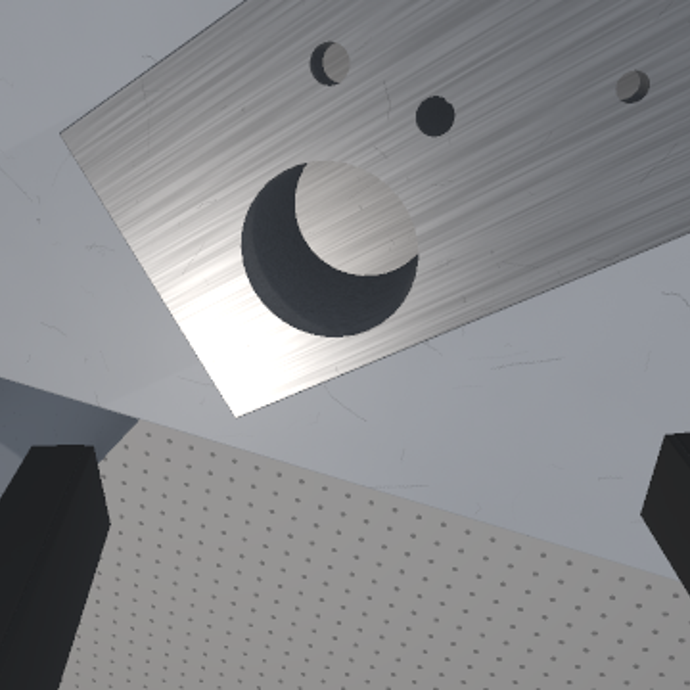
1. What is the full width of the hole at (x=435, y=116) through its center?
~0.8 cm
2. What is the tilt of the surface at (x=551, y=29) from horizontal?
~0 degrees
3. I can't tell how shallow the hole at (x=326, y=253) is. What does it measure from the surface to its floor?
~4.7 cm
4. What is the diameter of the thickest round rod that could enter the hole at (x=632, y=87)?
~0.6 cm
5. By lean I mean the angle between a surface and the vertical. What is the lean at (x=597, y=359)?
~90 degrees
